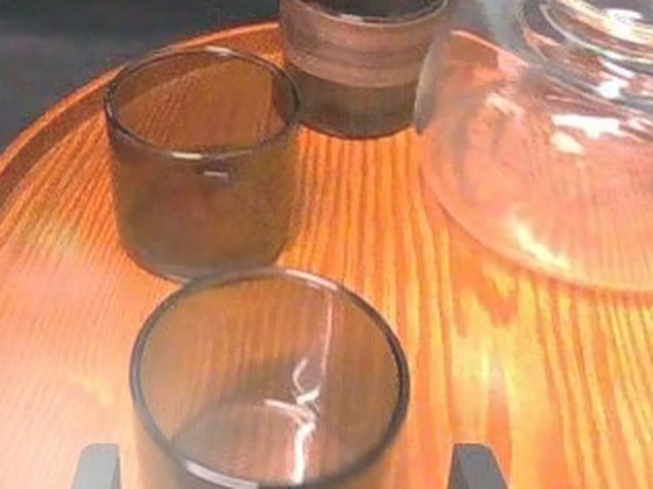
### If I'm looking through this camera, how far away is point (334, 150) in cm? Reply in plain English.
35.3 cm.

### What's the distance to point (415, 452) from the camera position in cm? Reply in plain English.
Estimated at 24.7 cm.

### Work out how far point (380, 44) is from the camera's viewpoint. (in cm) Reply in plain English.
About 32.7 cm from the camera.

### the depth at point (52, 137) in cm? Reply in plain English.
Looks like 33.6 cm.

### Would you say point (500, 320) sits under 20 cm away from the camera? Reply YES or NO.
NO.

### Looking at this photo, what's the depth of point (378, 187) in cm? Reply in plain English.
It's 33.6 cm away.

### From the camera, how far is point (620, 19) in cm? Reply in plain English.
26.7 cm or so.

